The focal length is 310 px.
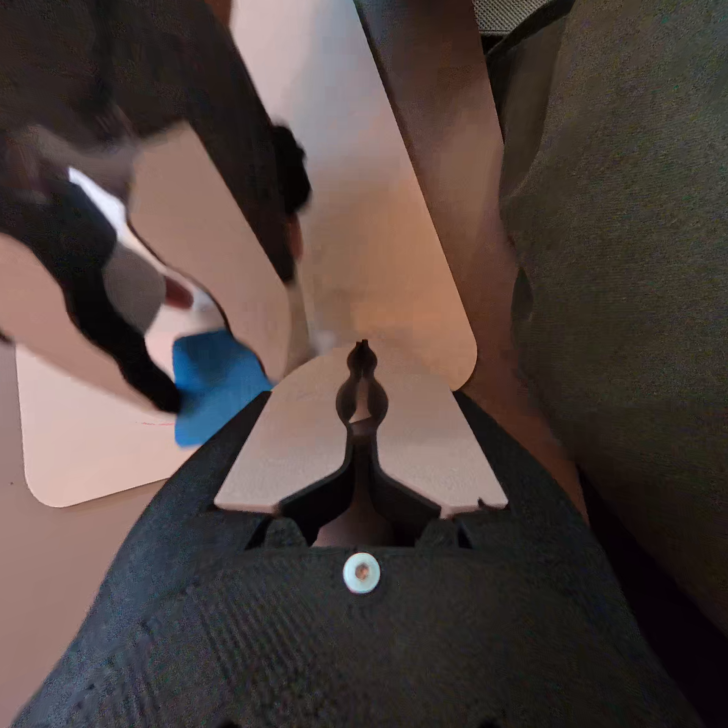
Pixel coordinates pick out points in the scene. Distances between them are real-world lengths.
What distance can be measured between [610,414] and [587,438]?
0.54 inches

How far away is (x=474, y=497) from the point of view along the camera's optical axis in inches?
2.59

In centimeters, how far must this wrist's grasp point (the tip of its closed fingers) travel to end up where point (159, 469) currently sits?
11.7

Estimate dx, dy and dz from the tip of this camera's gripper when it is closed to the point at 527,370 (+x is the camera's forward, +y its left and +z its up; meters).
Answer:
(-0.005, -0.075, -0.012)

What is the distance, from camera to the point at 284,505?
6.4 cm

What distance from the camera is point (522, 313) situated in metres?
0.143

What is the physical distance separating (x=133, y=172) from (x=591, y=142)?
0.461ft

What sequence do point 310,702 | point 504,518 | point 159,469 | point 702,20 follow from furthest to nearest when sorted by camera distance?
point 159,469 → point 702,20 → point 504,518 → point 310,702

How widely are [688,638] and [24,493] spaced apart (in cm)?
29.1

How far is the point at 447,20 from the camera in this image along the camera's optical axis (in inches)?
6.85

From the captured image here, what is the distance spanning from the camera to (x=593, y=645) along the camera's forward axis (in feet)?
0.140

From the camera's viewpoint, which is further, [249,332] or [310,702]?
[249,332]

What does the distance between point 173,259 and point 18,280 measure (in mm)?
43

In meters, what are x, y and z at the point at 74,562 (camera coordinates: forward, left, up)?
(0.146, 0.139, -0.095)

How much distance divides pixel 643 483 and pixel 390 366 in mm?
90

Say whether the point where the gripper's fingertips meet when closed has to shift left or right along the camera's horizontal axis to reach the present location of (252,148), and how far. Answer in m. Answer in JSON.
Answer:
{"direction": "left", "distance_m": 0.026}

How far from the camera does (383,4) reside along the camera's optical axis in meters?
0.179

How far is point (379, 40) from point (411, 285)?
0.491ft

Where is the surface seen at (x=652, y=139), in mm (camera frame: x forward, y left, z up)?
(92, -87, 67)

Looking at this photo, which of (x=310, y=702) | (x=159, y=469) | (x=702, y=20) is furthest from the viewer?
(x=159, y=469)

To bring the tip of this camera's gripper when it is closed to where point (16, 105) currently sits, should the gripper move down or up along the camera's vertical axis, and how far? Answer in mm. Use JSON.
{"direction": "up", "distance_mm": 41}

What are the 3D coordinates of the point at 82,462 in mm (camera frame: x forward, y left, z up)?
(153, 141, -49)

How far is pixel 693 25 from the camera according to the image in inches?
3.43

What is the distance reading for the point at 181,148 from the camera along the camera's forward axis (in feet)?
0.221

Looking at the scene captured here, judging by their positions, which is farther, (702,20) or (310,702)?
(702,20)

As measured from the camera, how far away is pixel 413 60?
172 millimetres
